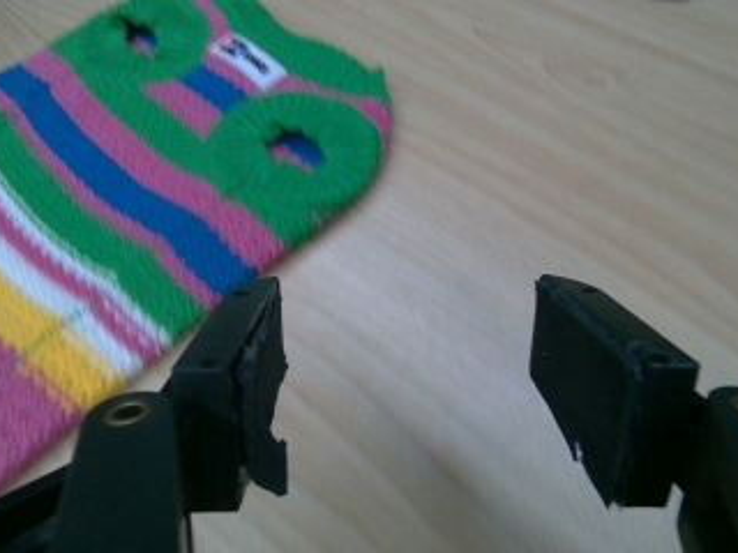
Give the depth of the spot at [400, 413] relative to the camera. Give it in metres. about 0.149 metres
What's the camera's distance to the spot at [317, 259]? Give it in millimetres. about 176 millimetres
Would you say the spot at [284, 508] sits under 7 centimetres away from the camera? nope
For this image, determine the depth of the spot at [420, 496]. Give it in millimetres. about 137 millimetres
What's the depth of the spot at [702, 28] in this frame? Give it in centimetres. about 23.6 centimetres
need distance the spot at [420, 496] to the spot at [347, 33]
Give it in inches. about 8.1 inches
